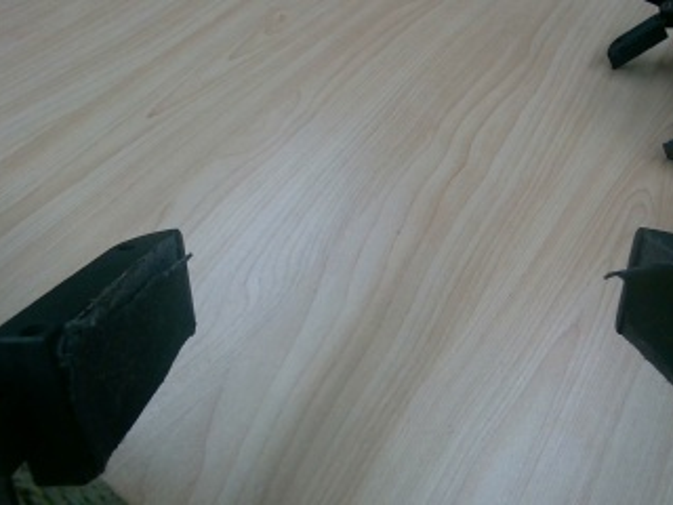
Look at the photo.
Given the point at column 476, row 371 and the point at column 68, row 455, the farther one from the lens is the point at column 476, row 371.
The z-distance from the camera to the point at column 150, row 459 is 214 mm.
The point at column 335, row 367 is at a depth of 234 mm.
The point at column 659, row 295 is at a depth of 75 mm.
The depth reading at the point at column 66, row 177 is 290 mm.
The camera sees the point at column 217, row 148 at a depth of 302 mm.
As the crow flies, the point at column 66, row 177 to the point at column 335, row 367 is 202 mm.
